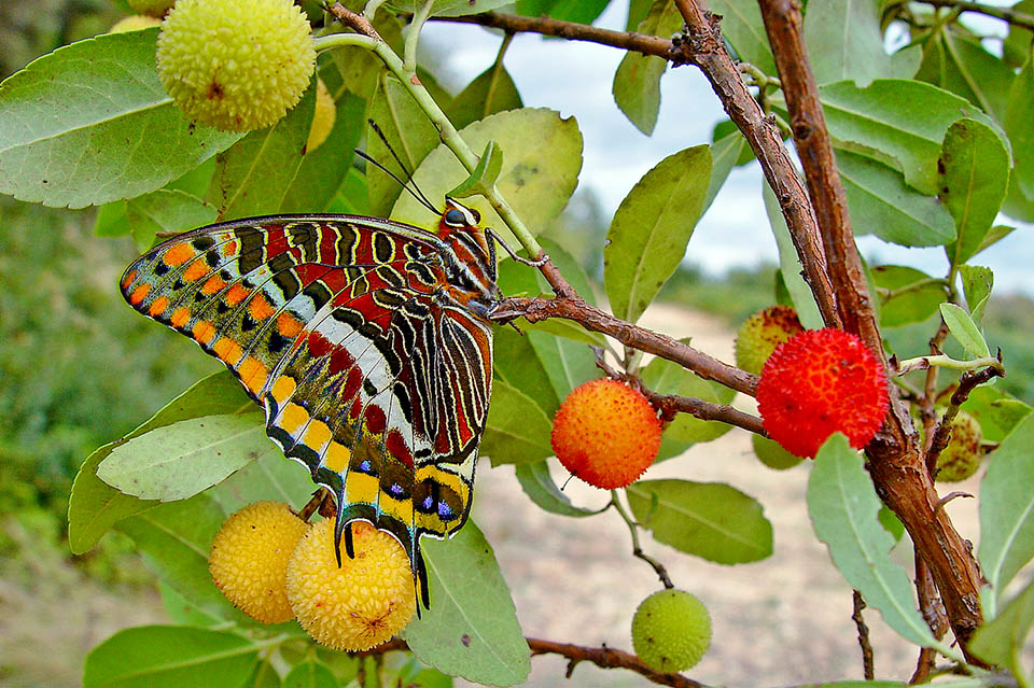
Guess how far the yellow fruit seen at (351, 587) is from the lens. ~7.9 in
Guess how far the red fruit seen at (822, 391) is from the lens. ~6.8 in
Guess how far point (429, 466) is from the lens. ~8.7 in
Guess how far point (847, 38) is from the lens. ~10.0 in
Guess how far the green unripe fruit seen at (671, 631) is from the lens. ~10.1 in
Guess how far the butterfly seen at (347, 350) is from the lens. ~8.5 in
